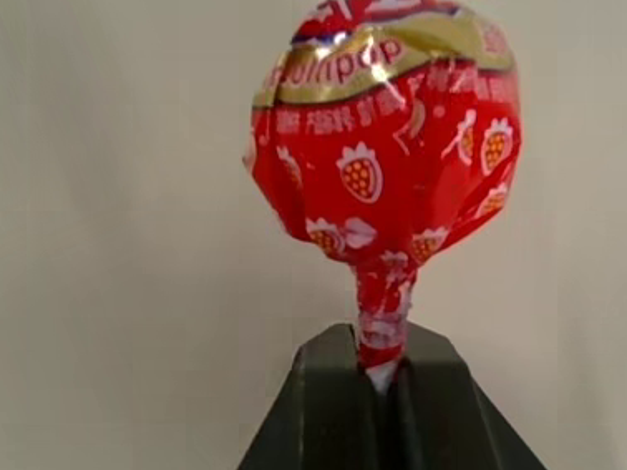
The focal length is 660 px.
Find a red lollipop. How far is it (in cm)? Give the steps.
Location: (387, 125)
Endpoints: (266, 83), (477, 229)
Apparent span = sqrt((477 - 266)^2 + (229 - 83)^2) = 257 px
True span: about 2.8 cm
Distance = focal length * true span / apparent span = 660 * 2.8 / 257 = 7.2 cm
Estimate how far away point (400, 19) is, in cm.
6.8
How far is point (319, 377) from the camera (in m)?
0.076
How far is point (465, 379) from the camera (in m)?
0.075
